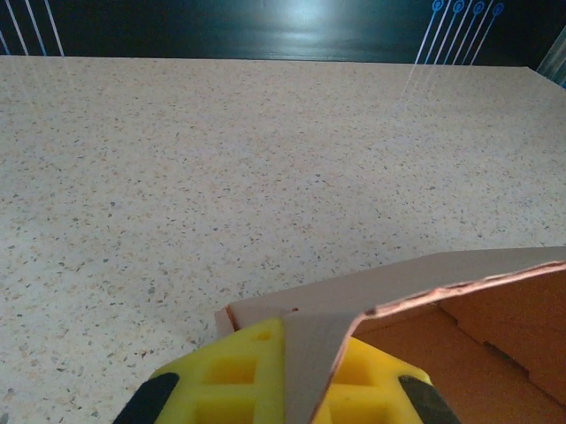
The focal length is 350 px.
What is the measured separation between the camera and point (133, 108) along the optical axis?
0.351m

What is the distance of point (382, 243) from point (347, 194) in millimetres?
56

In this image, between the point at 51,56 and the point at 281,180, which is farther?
the point at 51,56

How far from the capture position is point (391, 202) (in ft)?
0.980

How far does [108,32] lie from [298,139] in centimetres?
27.7

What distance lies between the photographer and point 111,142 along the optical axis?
0.307 meters

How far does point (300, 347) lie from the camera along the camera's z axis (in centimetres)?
7.1

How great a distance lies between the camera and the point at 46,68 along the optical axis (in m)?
0.386

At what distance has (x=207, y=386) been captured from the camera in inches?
2.37

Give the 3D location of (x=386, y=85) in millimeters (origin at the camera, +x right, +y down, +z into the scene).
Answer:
(144, -175, 476)

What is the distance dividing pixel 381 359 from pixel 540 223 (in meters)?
0.320

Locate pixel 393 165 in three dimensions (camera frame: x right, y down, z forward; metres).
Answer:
(0.110, -0.045, 0.340)

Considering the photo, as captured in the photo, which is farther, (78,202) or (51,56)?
(51,56)

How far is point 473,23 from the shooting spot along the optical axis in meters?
0.529

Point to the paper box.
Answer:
(424, 278)

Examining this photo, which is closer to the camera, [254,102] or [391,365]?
[391,365]

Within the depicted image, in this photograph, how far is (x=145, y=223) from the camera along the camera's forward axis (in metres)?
0.247

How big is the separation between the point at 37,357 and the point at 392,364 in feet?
0.619
